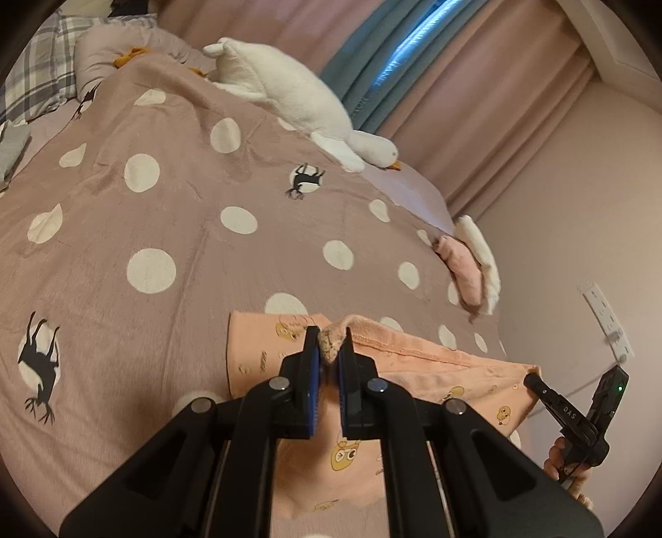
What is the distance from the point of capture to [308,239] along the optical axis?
0.478 m

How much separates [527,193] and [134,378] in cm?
185.2

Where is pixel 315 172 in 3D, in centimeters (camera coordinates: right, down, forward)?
(-3.6, -21.6, 52.8)

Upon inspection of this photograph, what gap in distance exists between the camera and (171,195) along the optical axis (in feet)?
1.111

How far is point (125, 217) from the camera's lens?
26.5cm

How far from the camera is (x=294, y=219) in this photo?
1.579 ft

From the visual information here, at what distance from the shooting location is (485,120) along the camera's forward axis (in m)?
1.055

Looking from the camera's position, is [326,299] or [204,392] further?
[326,299]

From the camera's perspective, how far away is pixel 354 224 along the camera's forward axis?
54.7 centimetres

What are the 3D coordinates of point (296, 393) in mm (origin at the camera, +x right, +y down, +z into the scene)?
(-12, 41, 77)

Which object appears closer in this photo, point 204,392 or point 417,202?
point 204,392

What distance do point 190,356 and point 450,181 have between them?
1.529 metres

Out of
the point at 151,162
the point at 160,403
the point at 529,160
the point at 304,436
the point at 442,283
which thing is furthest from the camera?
the point at 529,160

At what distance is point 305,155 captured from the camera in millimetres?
529

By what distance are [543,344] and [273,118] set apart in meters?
1.406

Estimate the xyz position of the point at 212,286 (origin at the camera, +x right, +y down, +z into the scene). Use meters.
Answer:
(-0.153, 0.020, 0.302)

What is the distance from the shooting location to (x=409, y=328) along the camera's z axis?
487mm

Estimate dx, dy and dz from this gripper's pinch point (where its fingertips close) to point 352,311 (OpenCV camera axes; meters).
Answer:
(0.035, 0.034, 0.297)

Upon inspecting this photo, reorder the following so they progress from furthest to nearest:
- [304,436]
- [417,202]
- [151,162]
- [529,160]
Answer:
[529,160]
[417,202]
[151,162]
[304,436]

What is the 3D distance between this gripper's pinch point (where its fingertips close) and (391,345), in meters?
0.041

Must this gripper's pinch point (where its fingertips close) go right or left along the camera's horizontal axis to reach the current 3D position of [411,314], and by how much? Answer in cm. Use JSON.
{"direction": "right", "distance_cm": 16.9}

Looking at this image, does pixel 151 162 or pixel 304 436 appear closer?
pixel 304 436

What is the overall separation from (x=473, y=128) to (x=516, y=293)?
948 millimetres

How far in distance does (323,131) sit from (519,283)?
125.8cm

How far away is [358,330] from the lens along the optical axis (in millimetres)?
142

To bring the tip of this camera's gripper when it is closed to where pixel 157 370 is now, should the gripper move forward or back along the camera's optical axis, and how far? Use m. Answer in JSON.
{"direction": "forward", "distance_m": 0.064}

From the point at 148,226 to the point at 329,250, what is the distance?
1.085ft
